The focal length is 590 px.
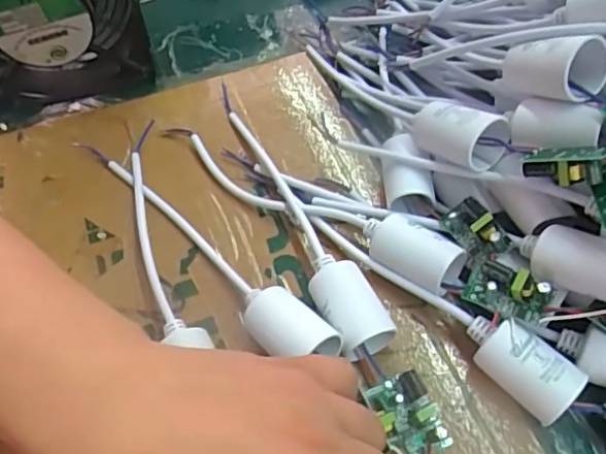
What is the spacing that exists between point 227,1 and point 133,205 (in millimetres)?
208

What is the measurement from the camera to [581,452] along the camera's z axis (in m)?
0.264

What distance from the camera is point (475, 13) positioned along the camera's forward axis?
0.338m

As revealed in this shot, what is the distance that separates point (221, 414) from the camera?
0.647 ft

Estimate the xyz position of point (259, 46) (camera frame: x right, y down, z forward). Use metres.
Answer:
(-0.033, -0.134, 0.438)

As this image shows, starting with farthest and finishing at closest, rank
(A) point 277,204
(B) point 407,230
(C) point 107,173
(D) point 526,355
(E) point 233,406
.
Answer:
(C) point 107,173 > (A) point 277,204 > (B) point 407,230 > (D) point 526,355 > (E) point 233,406

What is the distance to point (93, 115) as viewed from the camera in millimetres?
401

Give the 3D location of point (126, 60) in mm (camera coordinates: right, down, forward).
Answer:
(-121, -114, 402)

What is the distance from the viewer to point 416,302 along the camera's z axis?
30.6cm

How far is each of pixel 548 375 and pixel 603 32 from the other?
0.500ft

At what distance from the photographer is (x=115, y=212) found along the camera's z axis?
0.352 meters

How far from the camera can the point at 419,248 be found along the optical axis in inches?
11.59

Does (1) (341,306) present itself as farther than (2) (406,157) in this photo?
No

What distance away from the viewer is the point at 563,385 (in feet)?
0.834

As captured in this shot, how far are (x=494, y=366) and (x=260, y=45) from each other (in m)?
0.287

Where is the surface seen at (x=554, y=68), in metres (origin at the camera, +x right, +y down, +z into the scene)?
(0.115, -0.072, 0.269)

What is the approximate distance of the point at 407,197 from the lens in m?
0.318

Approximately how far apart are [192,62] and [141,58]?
41mm

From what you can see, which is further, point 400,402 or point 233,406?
point 400,402

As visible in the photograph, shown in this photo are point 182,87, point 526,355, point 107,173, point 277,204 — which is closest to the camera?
point 526,355

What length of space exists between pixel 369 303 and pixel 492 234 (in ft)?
0.222

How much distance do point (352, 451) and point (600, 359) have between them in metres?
0.128

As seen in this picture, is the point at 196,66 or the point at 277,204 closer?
the point at 277,204
